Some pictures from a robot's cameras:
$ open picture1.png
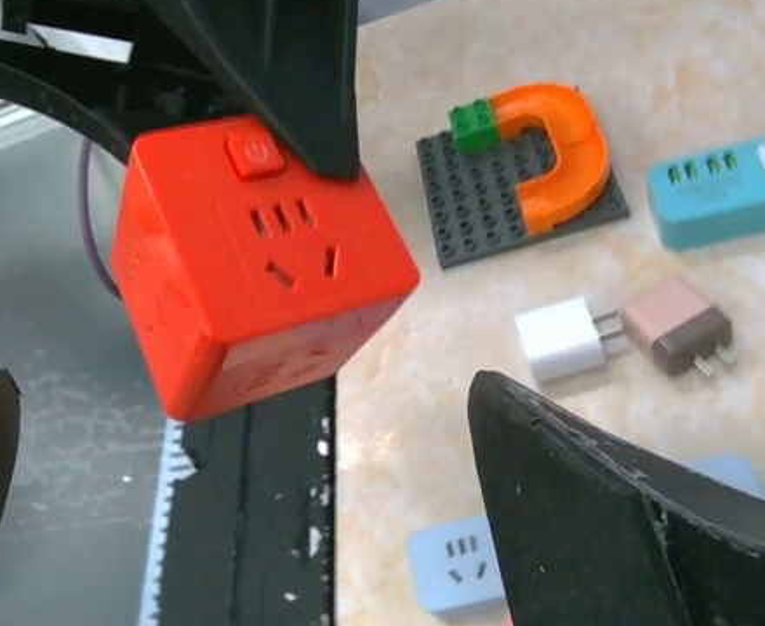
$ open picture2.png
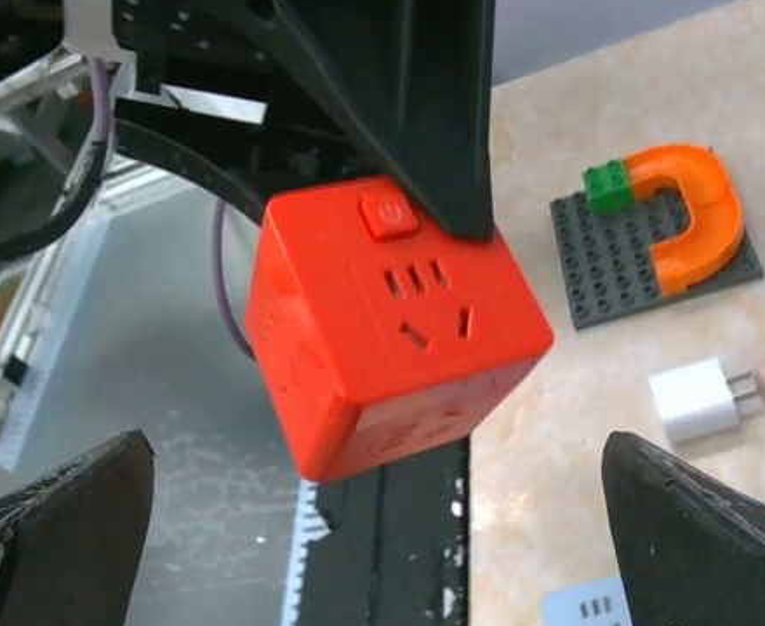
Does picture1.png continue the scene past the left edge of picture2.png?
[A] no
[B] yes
A

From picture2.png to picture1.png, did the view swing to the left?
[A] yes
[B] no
B

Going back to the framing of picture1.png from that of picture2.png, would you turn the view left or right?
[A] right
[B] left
A

